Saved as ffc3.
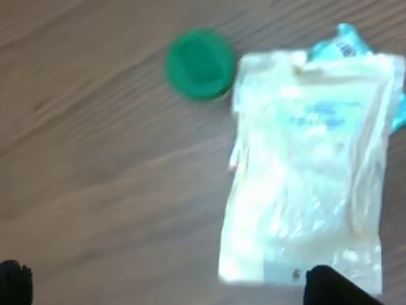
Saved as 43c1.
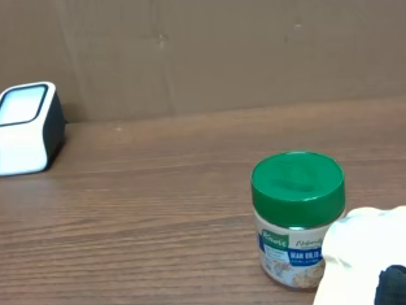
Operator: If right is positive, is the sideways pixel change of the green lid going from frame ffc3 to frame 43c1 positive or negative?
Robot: positive
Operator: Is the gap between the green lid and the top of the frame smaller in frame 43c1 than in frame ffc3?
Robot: no
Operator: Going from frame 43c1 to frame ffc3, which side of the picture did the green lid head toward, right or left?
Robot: left
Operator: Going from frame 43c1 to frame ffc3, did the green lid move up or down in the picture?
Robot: up
